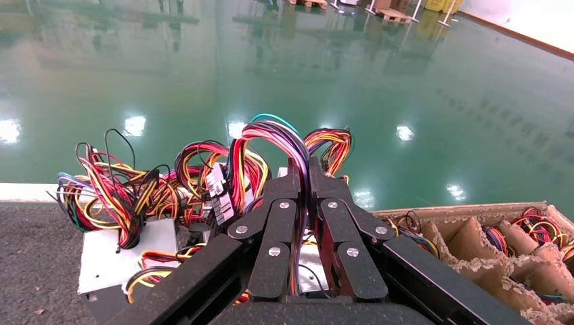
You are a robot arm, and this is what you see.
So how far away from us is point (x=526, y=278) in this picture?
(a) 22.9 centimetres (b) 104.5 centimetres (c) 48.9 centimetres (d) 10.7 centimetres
c
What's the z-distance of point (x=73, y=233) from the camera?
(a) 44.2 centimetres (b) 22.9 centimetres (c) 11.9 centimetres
a
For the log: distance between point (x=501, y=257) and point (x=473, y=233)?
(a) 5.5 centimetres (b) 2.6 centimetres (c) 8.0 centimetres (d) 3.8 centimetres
a
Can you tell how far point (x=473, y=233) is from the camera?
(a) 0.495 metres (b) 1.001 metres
a
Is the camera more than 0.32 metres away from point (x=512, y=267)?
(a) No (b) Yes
b
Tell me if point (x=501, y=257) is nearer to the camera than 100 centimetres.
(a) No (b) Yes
b
